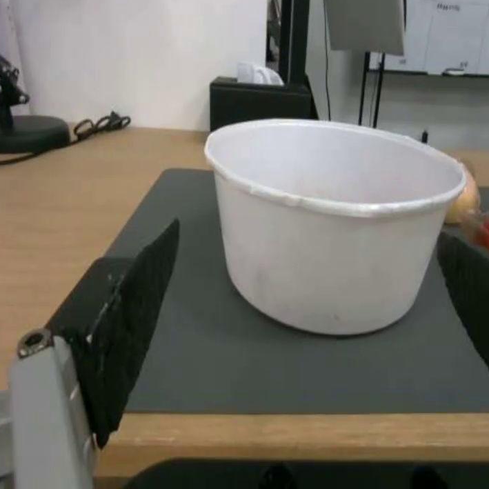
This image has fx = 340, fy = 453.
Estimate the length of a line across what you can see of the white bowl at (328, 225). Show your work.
Actual span ≈ 21.8 cm
Opposite edges: (318, 333), (339, 123)
Span in the image = sqrt((339 - 318)^2 + (333 - 123)^2) = 211 px
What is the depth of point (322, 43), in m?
2.726
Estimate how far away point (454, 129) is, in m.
3.012
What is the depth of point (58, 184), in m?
0.492
